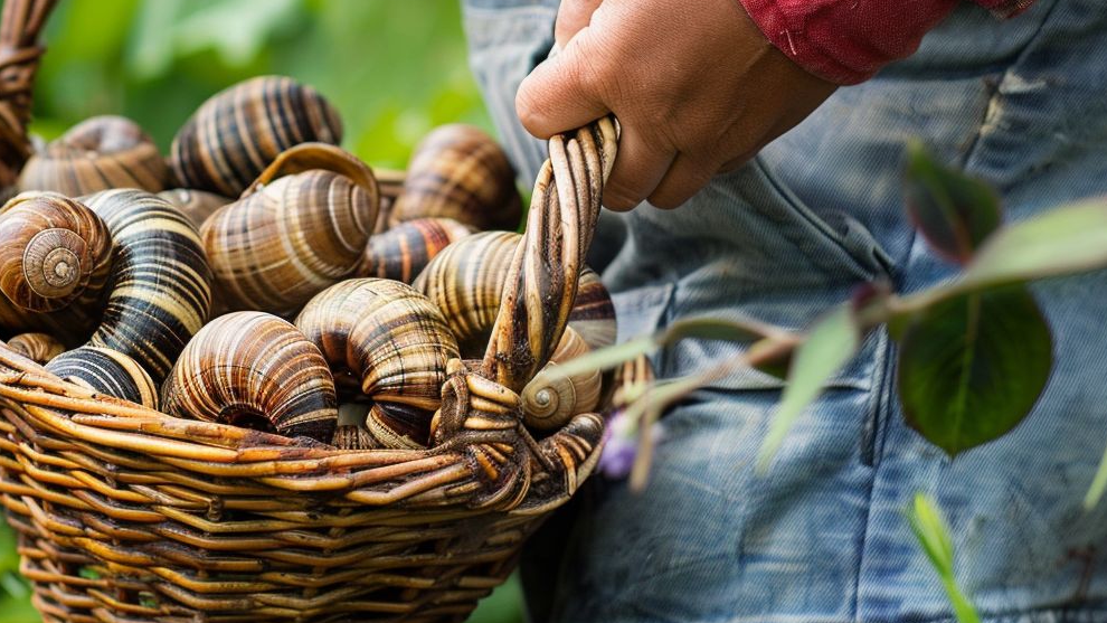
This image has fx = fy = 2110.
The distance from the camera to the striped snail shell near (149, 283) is 79 cm.
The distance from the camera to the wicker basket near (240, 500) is 70 cm.
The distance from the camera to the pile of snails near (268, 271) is 81 cm.
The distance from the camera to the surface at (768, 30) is 69 cm.
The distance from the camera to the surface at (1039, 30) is 79 cm.
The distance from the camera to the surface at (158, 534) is 72 cm.
